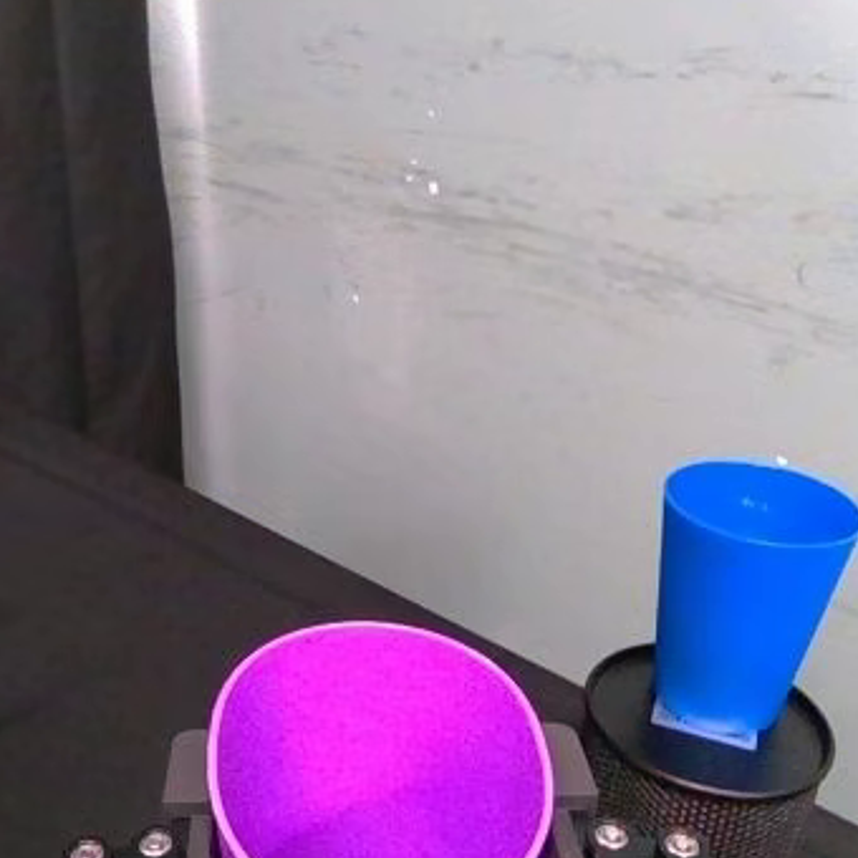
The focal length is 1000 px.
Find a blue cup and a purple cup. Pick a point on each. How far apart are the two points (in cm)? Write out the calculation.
Blue cup: pixel (725, 647), depth ≈ 32.9 cm
Purple cup: pixel (379, 760), depth ≈ 17.2 cm
Gap in the image plane ≈ 12.8 cm
Depth gap = 32.9 - 17.2 = 15.7 cm
Distance = sqrt(gap in the image plane^2 + depth gap^2) = sqrt(12.8^2 + 15.7^2) = 20.3 cm
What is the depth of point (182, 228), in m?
1.09
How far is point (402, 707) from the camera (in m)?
0.17
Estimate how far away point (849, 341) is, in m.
0.62
